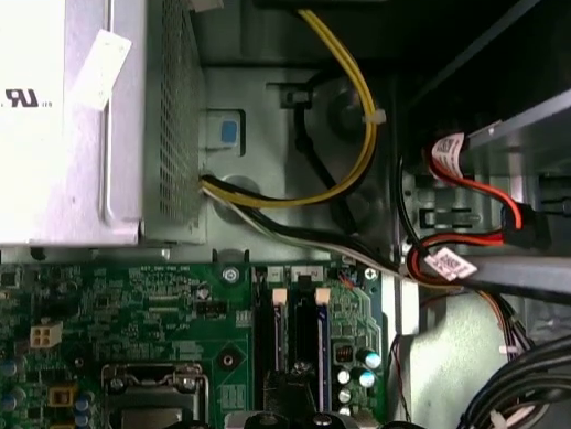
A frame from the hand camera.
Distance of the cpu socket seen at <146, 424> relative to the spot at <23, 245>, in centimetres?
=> 16.0 centimetres
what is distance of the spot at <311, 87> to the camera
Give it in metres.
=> 0.246 metres
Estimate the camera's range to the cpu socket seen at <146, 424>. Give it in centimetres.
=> 20.9 centimetres
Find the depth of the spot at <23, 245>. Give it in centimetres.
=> 8.3 centimetres
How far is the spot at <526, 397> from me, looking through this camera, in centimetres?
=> 18.2 centimetres
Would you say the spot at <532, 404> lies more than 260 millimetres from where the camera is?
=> No
